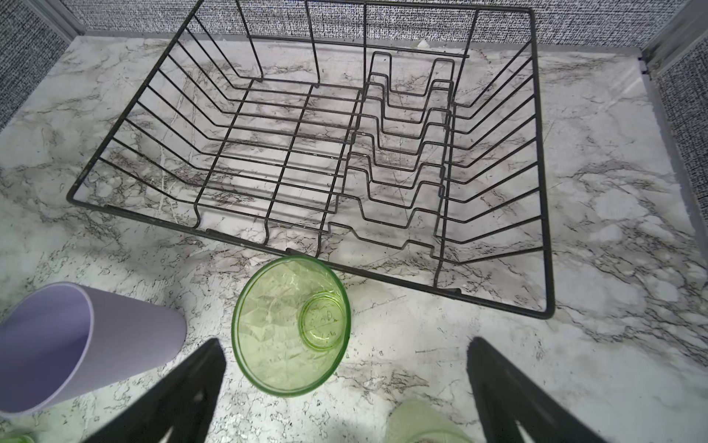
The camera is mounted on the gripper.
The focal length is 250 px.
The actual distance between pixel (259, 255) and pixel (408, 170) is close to 9 inches.
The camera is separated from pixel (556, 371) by 10 inches.
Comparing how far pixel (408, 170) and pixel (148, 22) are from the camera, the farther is pixel (148, 22).
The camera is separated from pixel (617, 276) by 11 inches.
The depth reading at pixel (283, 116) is 17 inches.
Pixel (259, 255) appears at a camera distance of 13 inches.
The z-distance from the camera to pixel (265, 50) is 19 inches.
